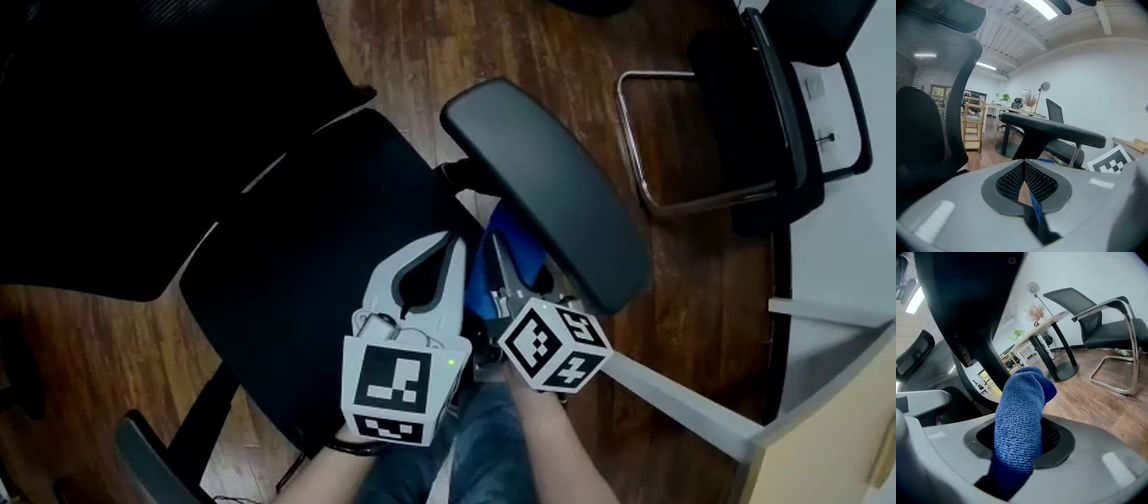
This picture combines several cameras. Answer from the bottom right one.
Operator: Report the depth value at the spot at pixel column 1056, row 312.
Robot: about 119.1cm
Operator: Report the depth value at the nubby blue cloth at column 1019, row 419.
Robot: about 5.8cm
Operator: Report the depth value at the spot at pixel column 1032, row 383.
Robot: about 8.6cm
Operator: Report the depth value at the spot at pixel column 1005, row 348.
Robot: about 455.0cm
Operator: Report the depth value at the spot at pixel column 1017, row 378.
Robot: about 8.9cm
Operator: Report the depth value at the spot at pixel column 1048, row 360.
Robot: about 97.0cm
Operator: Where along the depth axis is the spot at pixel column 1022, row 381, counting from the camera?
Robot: about 8.5cm
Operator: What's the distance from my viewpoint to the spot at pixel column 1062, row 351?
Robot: about 198.5cm
